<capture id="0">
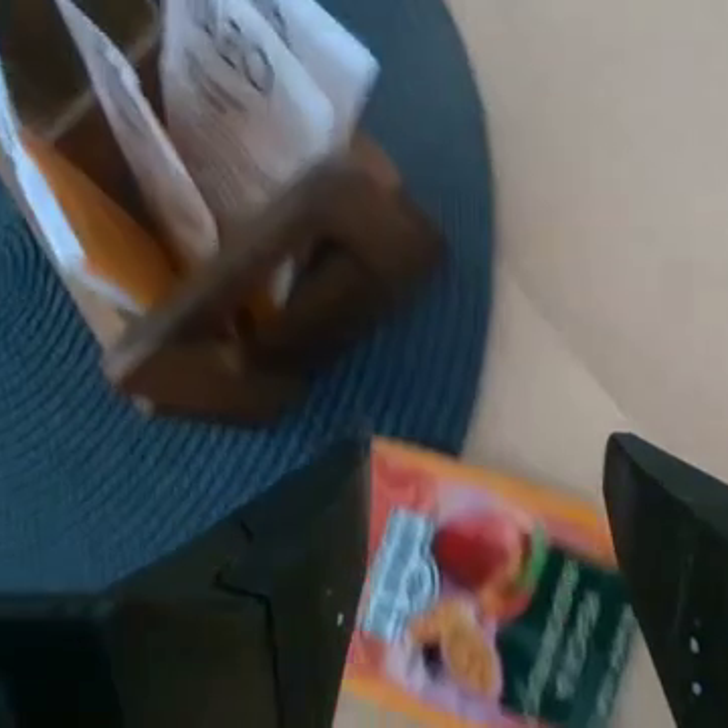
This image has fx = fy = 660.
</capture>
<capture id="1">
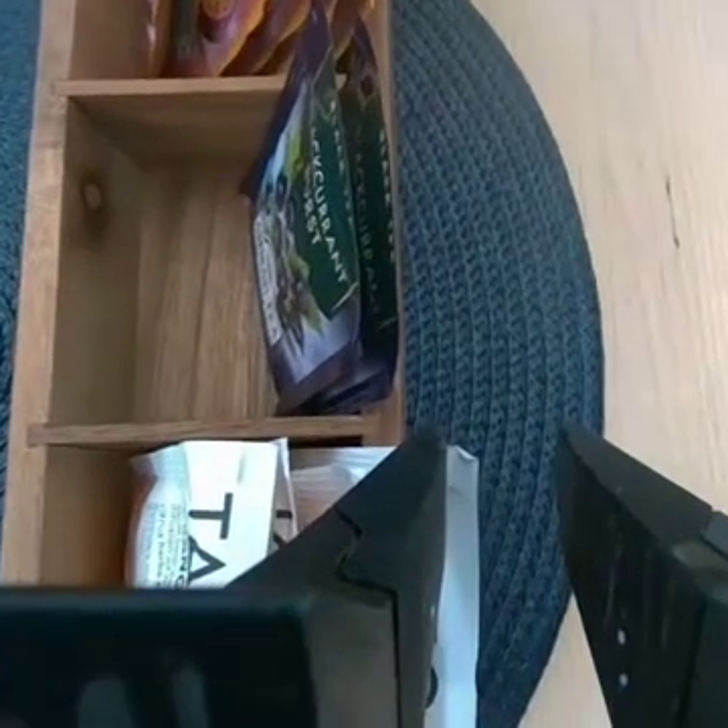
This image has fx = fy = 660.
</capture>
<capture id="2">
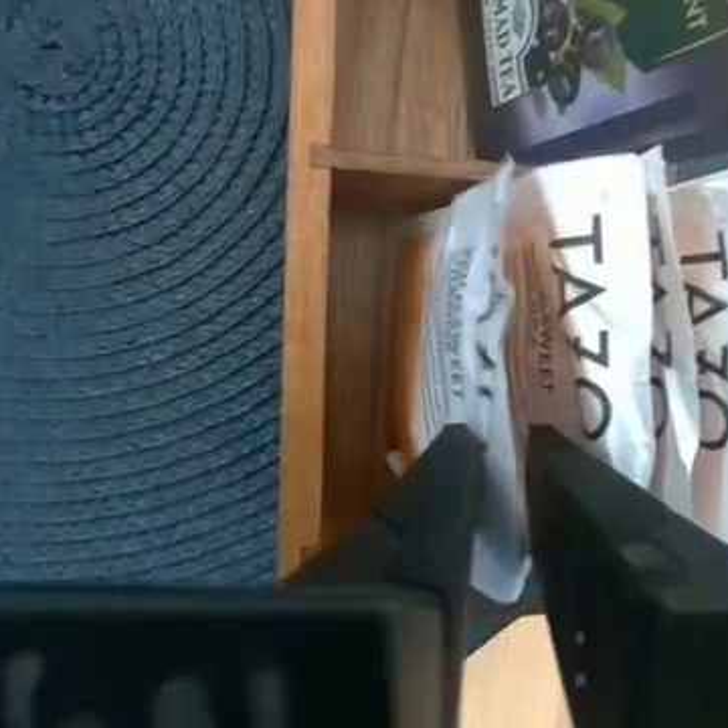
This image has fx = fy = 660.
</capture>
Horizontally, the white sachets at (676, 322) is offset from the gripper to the right.
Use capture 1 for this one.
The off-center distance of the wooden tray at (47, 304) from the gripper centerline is 9cm left.
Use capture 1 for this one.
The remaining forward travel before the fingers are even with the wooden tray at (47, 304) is 4cm.
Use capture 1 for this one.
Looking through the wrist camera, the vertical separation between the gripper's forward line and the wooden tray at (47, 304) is 2cm up.
